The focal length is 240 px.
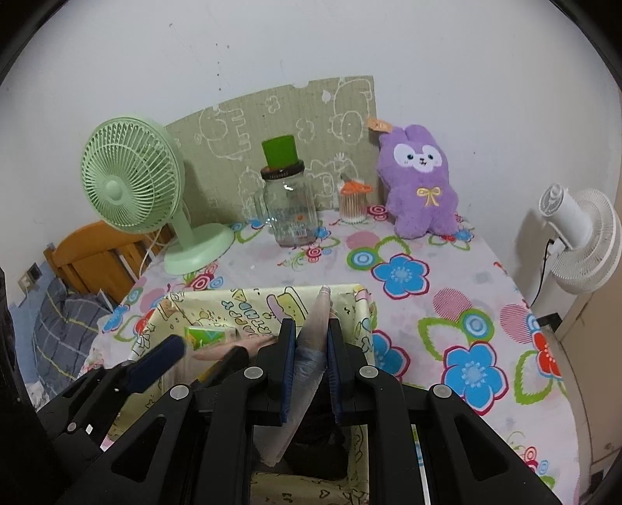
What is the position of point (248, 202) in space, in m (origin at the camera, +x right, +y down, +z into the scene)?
(-0.138, -0.146, 0.523)

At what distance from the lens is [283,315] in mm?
200

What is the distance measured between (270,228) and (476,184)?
1.610ft

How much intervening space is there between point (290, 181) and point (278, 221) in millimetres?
70

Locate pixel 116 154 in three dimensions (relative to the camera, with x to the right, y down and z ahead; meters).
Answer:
(-0.276, -0.160, 0.232)

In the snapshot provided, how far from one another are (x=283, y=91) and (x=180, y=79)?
23.6 centimetres

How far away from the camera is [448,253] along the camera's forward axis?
33.1 cm

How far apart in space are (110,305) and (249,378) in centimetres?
101.6

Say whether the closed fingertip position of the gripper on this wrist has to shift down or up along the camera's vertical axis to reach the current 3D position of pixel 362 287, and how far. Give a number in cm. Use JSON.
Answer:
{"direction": "up", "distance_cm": 2.0}

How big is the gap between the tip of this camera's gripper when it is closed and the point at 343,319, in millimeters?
72

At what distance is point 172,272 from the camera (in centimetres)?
42.5

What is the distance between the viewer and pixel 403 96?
1.154ft

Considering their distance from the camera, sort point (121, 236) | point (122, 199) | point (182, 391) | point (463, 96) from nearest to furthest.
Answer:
point (182, 391) → point (122, 199) → point (463, 96) → point (121, 236)

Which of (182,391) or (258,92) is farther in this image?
(258,92)

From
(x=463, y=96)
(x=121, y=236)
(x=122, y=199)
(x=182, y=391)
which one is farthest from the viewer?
(x=121, y=236)

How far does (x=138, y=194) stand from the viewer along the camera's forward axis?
279 millimetres

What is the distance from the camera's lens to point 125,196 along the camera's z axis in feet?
0.90

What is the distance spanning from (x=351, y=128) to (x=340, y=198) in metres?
0.15

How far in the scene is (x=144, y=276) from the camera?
442 mm

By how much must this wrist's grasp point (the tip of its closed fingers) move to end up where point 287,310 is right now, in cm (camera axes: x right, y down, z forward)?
(-1.9, 0.0, 6.7)

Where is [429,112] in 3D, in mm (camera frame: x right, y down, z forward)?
(242, -310, 363)

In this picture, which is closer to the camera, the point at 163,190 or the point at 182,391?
the point at 182,391

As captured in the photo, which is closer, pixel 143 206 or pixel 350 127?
pixel 143 206

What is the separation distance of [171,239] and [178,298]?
0.45 metres

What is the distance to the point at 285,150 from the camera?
329mm

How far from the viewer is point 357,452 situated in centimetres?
9.2

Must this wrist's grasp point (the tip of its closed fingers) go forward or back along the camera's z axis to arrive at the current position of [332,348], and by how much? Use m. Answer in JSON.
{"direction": "back", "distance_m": 0.034}
